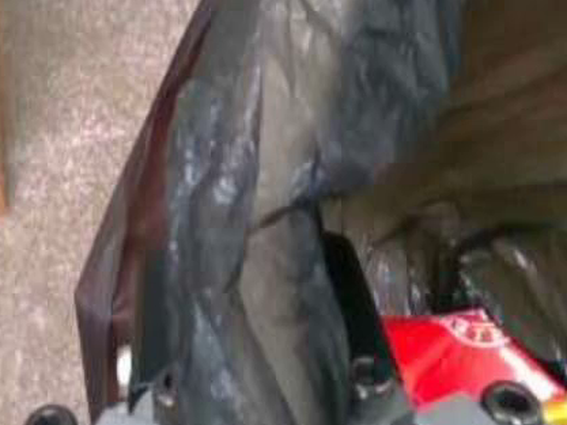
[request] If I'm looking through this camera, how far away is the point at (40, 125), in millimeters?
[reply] 598 mm.
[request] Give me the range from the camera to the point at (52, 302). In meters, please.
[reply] 0.517 m.
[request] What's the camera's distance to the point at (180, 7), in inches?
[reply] 27.3 in.
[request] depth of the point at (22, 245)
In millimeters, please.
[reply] 537 mm.
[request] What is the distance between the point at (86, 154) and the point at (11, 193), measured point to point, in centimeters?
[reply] 7.2 cm.
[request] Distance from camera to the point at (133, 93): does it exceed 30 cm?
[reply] Yep.
